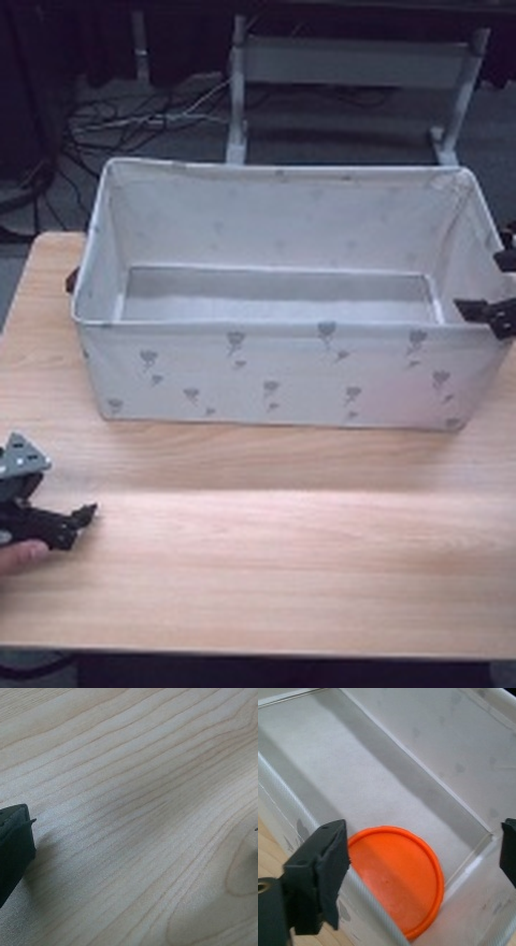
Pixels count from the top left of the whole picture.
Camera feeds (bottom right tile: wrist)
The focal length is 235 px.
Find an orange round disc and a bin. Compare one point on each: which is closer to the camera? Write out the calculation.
Orange round disc: at (397, 876), depth ≈ 31.5 cm
Bin: at (340, 758), depth ≈ 40.1 cm
Comparison: 31.5 < 40.1
Closer: orange round disc
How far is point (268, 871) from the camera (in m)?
0.290
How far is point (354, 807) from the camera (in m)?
0.361
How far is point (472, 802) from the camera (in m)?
0.404
